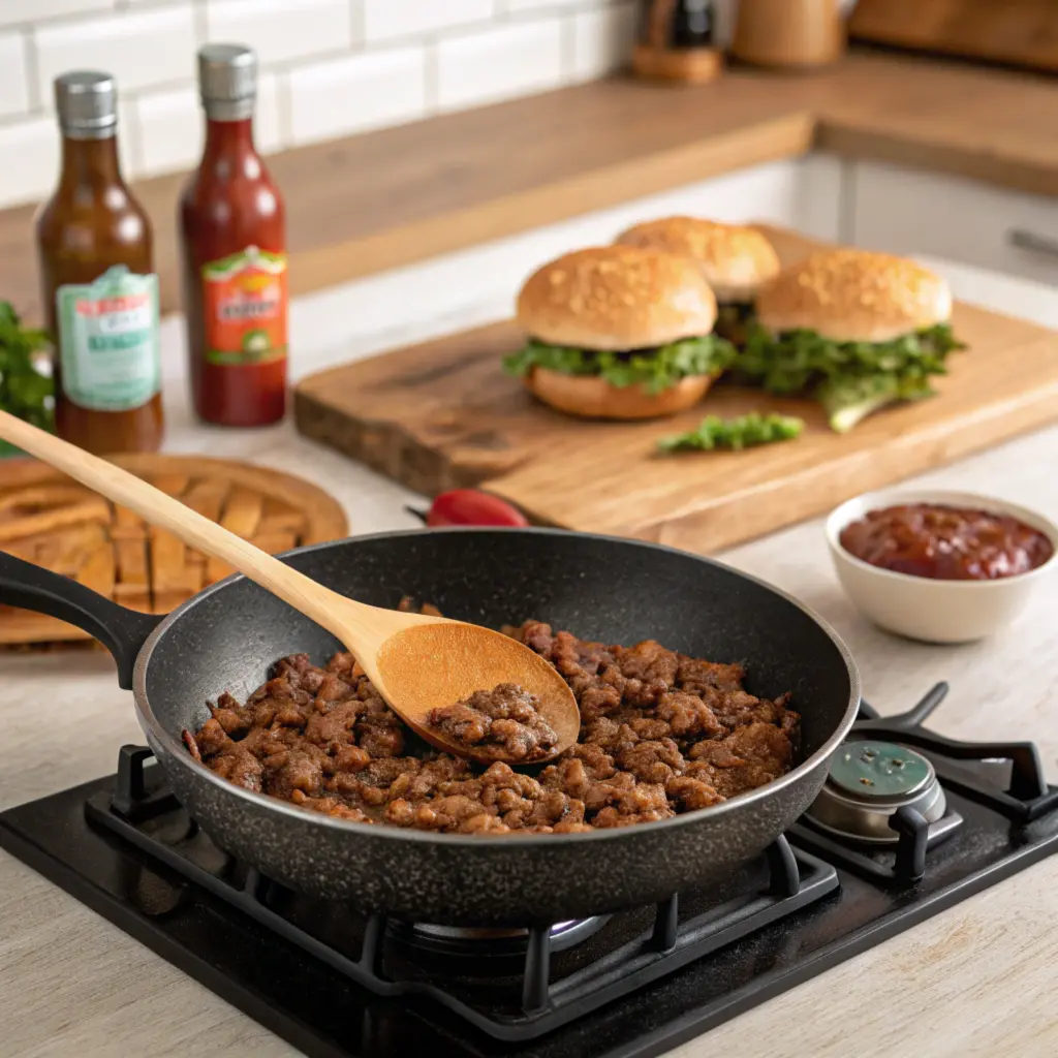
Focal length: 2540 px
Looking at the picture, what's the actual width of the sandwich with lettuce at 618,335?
11 cm
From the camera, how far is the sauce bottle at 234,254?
127 cm
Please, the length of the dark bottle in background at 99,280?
18 cm
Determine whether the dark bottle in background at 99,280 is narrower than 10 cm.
yes
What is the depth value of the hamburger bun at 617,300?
132 cm
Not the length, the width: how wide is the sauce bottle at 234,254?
5 cm
